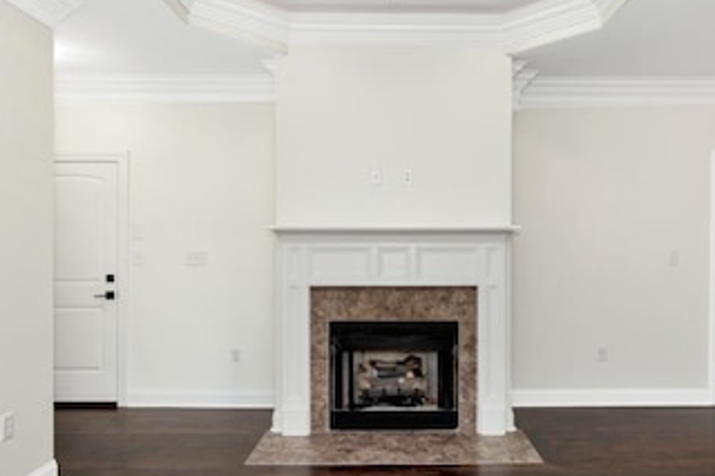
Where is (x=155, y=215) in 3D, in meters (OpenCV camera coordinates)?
(-1.59, -0.16, 5.00)

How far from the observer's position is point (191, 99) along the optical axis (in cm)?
499

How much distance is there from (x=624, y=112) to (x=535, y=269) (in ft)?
4.84

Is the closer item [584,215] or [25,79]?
[25,79]

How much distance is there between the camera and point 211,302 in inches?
195

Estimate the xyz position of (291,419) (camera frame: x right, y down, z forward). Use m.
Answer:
(-0.43, 1.25, 4.09)

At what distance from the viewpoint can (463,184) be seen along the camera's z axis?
4067 mm

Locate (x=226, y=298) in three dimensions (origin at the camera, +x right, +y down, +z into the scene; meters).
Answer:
(-1.03, 0.50, 4.93)

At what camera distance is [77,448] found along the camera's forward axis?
13.0 feet

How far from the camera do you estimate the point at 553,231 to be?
4748mm

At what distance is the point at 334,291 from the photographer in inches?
164

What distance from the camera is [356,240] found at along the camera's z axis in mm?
4089

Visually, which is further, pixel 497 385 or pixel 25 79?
pixel 497 385

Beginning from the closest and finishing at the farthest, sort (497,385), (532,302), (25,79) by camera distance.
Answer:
(25,79) → (497,385) → (532,302)

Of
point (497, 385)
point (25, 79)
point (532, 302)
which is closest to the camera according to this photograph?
point (25, 79)

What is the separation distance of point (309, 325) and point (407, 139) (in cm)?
144

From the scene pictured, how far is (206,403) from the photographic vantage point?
4.87m

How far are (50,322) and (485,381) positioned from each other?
8.77 ft

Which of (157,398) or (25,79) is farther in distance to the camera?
(157,398)

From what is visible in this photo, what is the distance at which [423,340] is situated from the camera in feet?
13.6

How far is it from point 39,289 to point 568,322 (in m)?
3.69

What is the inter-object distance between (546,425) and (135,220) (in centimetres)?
357

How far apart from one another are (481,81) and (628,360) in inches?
100
